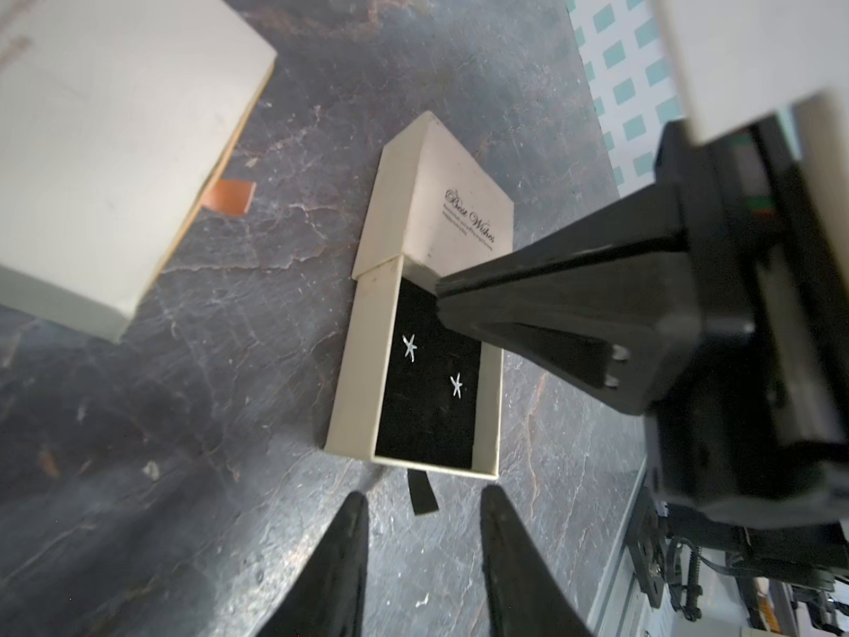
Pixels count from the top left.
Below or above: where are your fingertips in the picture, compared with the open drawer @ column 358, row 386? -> In the picture, the fingertips are below the open drawer @ column 358, row 386.
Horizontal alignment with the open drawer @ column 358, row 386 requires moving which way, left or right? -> I'm going with left.
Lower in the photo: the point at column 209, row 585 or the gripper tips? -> In the photo, the point at column 209, row 585 appears lower than the gripper tips.
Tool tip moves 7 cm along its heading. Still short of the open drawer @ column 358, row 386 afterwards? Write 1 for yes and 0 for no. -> 0
